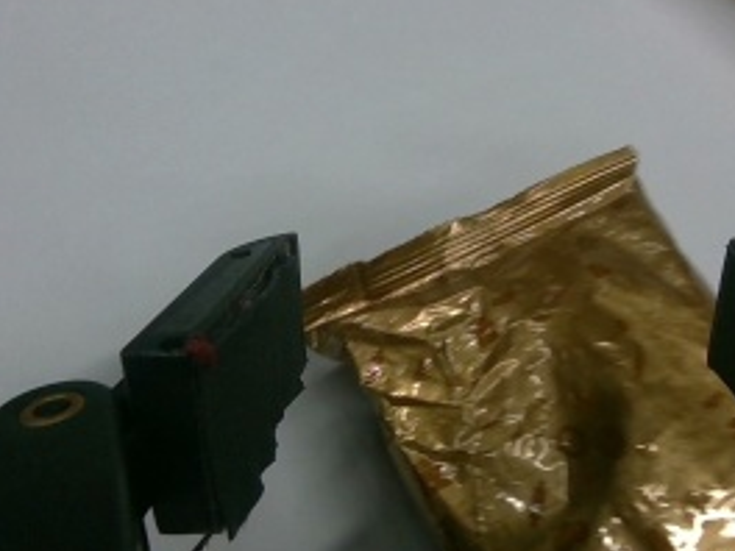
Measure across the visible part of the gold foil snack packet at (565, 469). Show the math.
Physical size ≈ 5.3 cm
Edge pixels: (445, 549), (712, 372)
Size in the image = √((712 - 445)² + (549 - 372)²) = 320 px
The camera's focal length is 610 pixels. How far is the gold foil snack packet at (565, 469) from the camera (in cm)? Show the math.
Distance = focal length · physical size / size in the image = 610 · 5.3 / 320 = 10.1 cm
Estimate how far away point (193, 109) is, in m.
0.16
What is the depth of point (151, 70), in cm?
16.0
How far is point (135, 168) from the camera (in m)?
0.14
